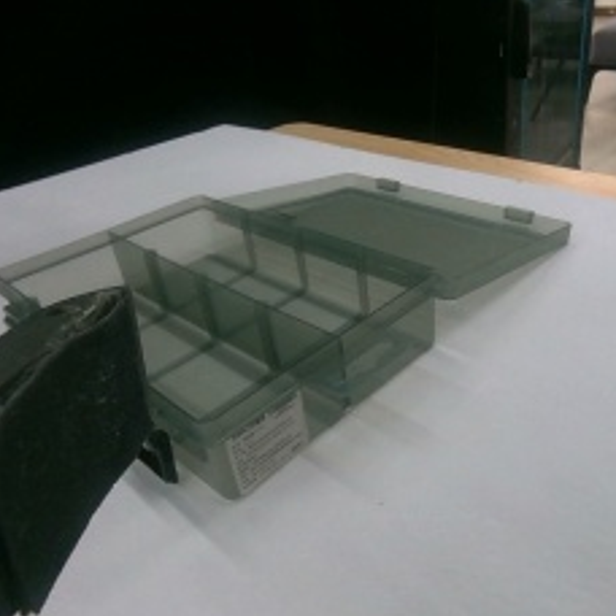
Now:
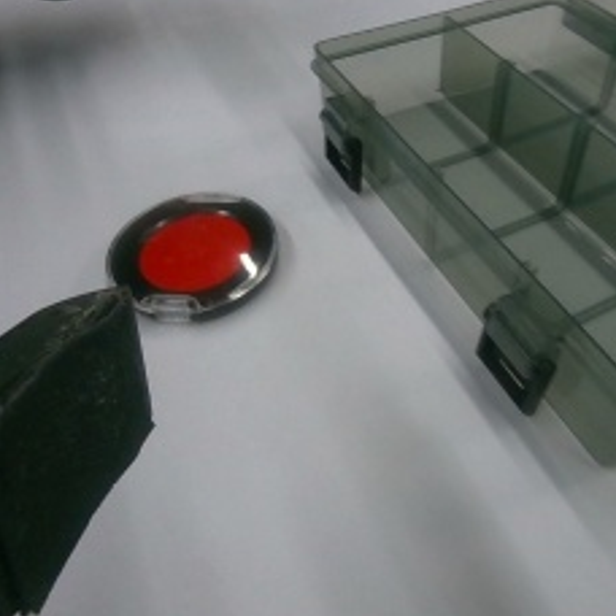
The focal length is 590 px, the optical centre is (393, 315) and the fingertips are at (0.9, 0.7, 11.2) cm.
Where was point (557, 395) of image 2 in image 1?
[198, 463]
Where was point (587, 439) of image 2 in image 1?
[220, 486]
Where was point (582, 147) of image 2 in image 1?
[206, 298]
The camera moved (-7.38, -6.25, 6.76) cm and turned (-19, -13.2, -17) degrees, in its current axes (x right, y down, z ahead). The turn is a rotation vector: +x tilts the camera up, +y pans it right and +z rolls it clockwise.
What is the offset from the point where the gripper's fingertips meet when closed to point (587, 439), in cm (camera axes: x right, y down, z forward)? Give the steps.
Match in image 1: (220, 486)
Lens distortion: small
Corrected for the turn = (220, 486) rotated by (19, 13.2, 17) degrees = (351, 251)
Parallax in x = 351 - 587 = -236 px
Pixels from centre = 351 - 393 = -42 px
Depth = (focal length * move right - pixels from centre * move ahead) / parallax = (590 * (-7.38) - (-42) * 6.76) / (-236) = (-4354.2 - (-283.92)) / (-236) = -4070.28 / (-236) = 17.2 cm
Right of the camera = (x - centre x) * depth / focal length = (587 - 393) * 17.2 / 590 = 5.7 cm
Down from the camera = (y - centre y) * depth / focal length = (439 - 315) * 17.2 / 590 = 3.6 cm
From the fingertips = (right, down, depth) - fingertips = (5.7, 3.6, 17.2) - (0.9, 0.7, 11.2) = (4.8, 2.9, 6.0) cm
Is that point where the fingertips would close? no
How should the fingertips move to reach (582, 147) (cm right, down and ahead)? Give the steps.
Match in image 1: (206, 298)
Lens distortion: small
Corrected for the turn = (206, 298) rotated by (19, 13.2, 17) degrees = (381, 63)
Parallax in x = 381 - 582 = -201 px
Pixels from centre = 381 - 393 = -12 px
Depth = (focal length * move right - pixels from centre * move ahead) / parallax = (590 * (-7.38) - (-12) * 6.76) / (-201) = (-4354.2 - (-81.12)) / (-201) = -4273.08 / (-201) = 21.3 cm
Right of the camera = (x - centre x) * depth / focal length = (582 - 393) * 21.3 / 590 = 6.8 cm
Down from the camera = (y - centre y) * depth / focal length = (147 - 315) * 21.3 / 590 = -6.1 cm
From the fingertips = (right, down, depth) - fingertips = (6.8, -6.1, 21.3) - (0.9, 0.7, 11.2) = (5.9, -6.8, 10.1) cm
Is that point where the fingertips would close? no
